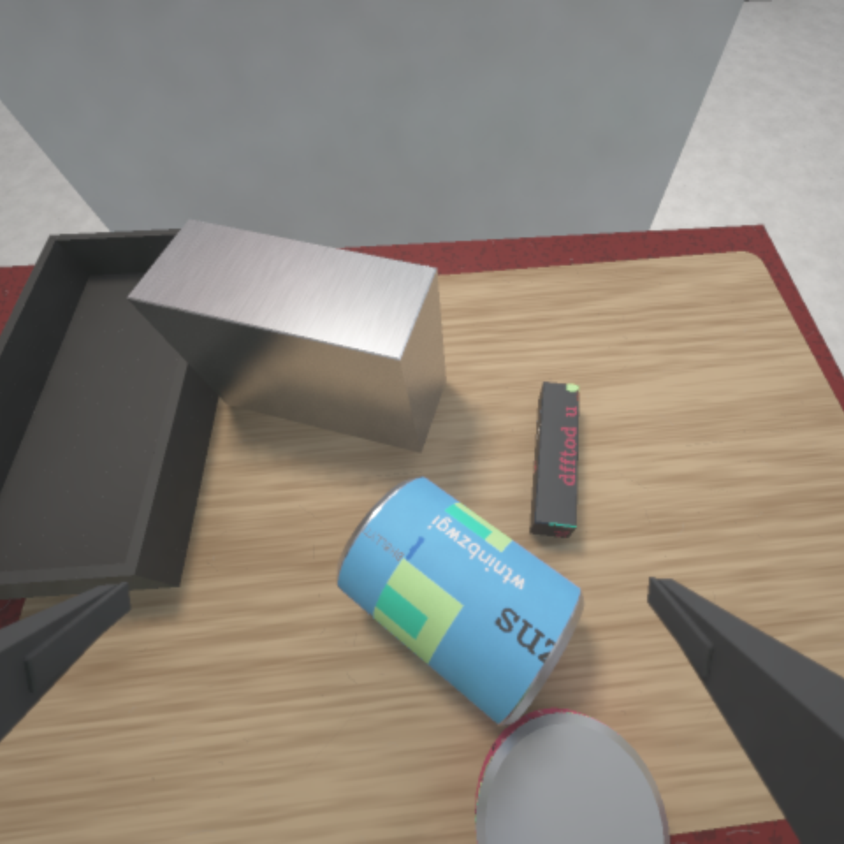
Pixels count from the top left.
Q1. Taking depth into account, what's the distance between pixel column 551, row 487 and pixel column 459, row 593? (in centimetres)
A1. Roughly 9.7 cm

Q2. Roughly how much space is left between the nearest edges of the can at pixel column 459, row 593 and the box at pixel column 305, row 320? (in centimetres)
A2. Roughly 3.5 cm

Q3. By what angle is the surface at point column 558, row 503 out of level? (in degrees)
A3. Roughly 0 deg

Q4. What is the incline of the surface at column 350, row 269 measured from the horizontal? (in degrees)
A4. Roughly 0 deg

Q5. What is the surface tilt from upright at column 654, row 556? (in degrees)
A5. Roughly 90 deg

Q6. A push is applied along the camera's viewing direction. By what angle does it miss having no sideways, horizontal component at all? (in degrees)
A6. Roughly 28 deg

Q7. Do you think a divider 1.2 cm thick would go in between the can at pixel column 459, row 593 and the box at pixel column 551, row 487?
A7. Yep

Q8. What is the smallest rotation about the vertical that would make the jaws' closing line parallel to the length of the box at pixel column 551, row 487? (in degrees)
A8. Roughly 82 deg

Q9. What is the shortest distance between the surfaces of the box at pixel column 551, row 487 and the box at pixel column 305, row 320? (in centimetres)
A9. Roughly 6.9 cm

